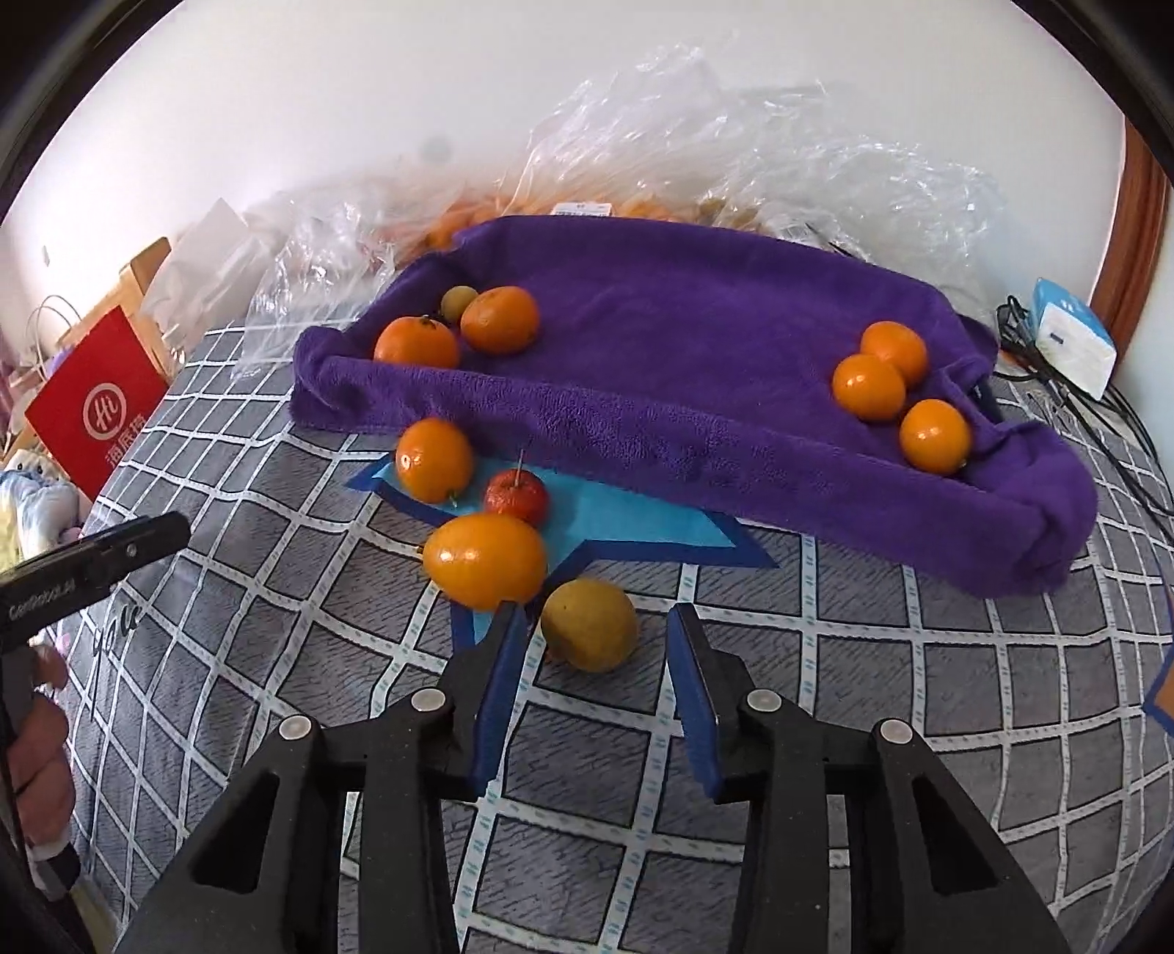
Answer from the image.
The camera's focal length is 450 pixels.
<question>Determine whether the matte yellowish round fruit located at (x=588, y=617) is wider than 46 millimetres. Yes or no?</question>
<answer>no</answer>
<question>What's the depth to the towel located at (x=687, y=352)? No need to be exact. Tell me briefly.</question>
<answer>Somewhere near 219 millimetres.</answer>
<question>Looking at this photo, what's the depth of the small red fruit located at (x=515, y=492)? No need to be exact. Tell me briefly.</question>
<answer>Approximately 151 millimetres.</answer>
